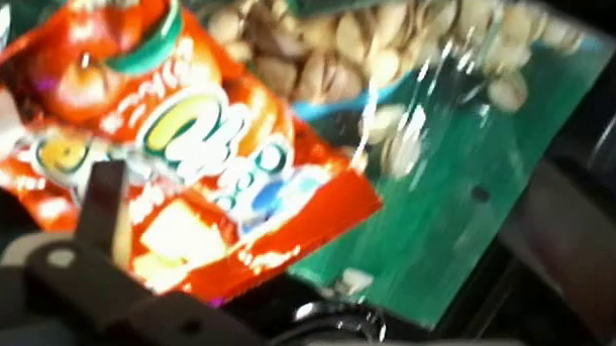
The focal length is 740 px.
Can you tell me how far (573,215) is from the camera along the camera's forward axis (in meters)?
0.152

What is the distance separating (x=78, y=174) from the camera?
0.185 m

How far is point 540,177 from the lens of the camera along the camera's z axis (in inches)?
6.51

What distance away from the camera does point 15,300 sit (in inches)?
4.31
